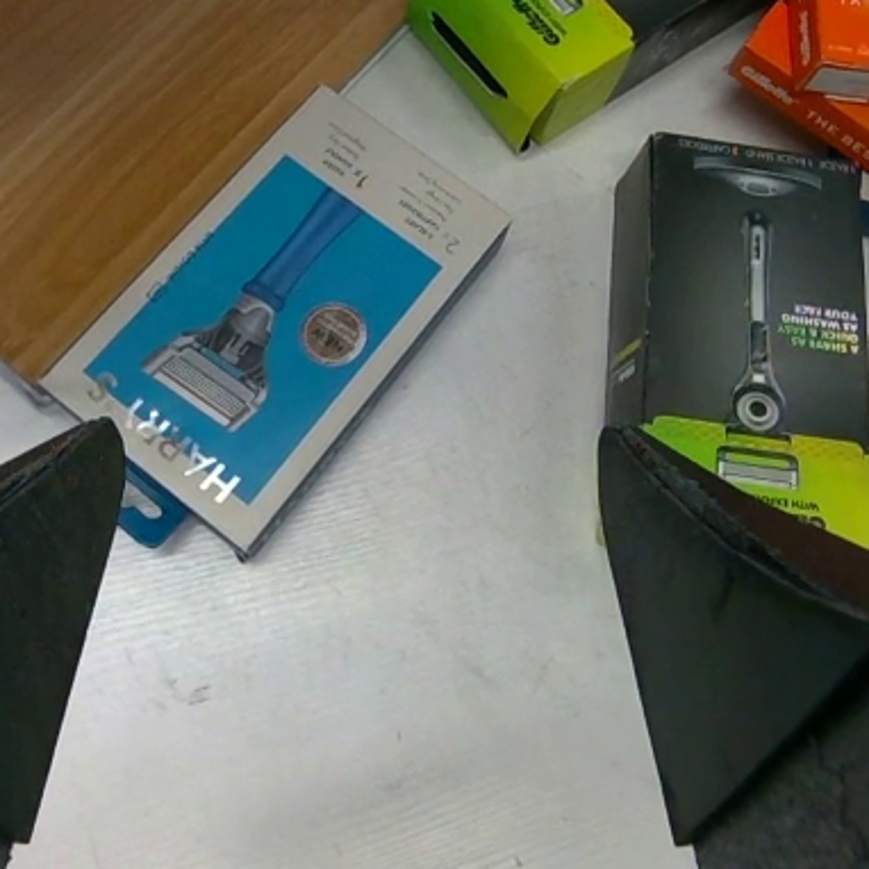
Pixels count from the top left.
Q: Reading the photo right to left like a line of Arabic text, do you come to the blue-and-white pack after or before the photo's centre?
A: after
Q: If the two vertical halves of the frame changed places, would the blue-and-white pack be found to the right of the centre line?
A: yes
